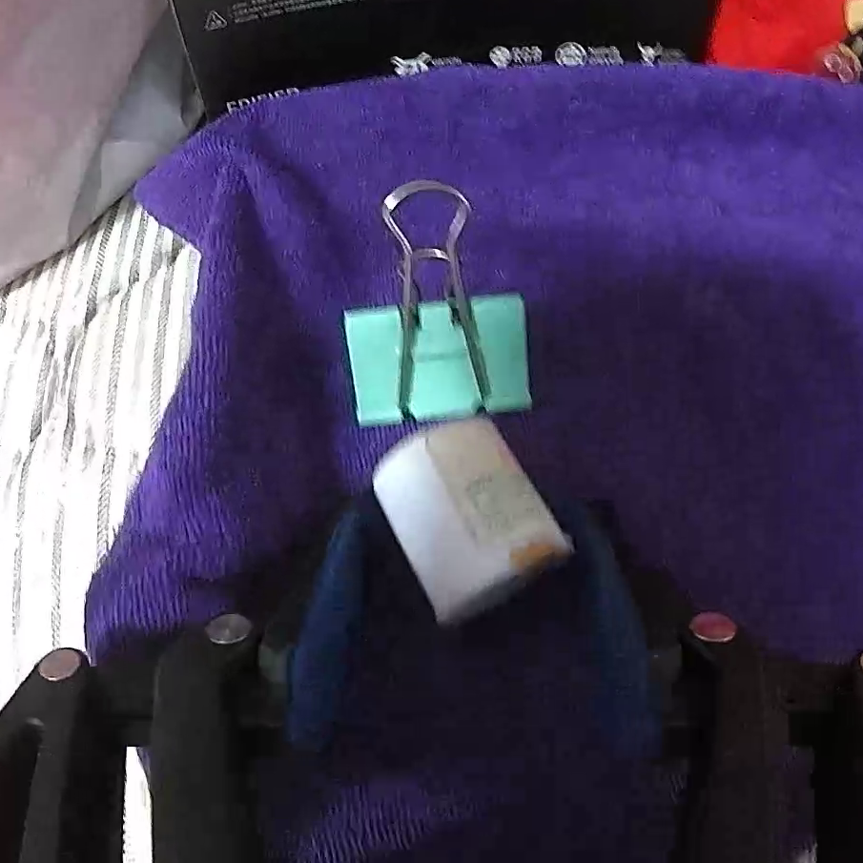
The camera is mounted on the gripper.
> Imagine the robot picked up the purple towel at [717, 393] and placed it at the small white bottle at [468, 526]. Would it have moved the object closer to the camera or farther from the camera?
closer
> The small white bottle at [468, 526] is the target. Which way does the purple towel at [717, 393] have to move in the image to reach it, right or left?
left
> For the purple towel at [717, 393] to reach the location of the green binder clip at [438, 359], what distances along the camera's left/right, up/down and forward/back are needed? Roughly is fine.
left 72mm, then up 8mm, then back 10mm
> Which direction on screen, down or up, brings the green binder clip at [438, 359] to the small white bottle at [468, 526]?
down
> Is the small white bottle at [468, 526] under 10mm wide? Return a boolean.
false
